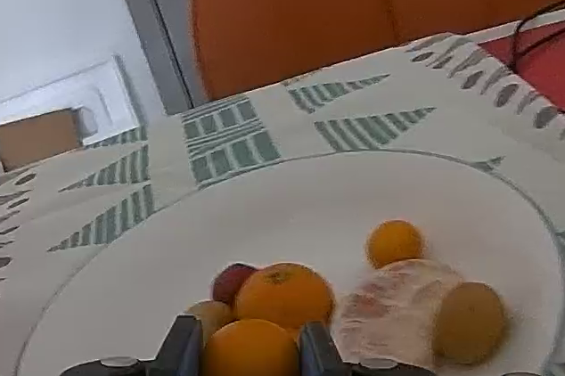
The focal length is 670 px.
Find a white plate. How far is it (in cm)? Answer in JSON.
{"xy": [313, 210], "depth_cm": 30.9}
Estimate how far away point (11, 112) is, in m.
1.712
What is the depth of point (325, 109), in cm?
45.2
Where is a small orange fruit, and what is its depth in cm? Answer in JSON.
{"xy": [288, 295], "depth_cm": 23.8}
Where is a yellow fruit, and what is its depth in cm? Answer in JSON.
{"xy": [470, 323], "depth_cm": 20.9}
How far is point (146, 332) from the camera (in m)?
0.280
